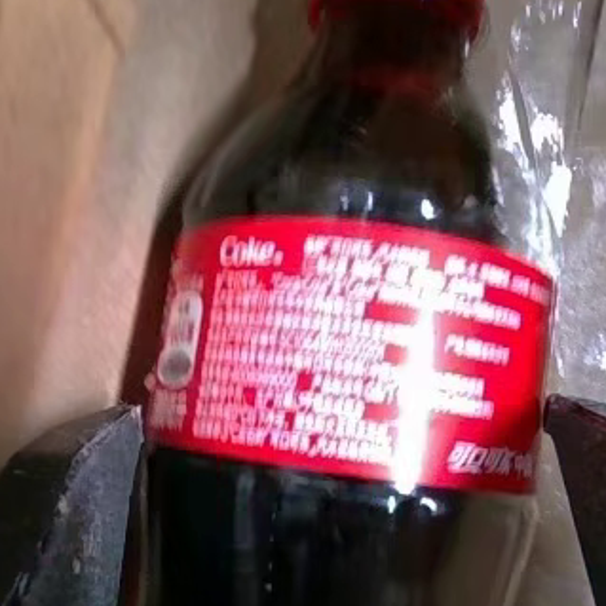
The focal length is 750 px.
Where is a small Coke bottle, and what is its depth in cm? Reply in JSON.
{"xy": [333, 416], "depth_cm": 8.9}
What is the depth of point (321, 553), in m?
0.089
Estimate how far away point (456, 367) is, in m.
0.092
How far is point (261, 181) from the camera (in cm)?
9.7
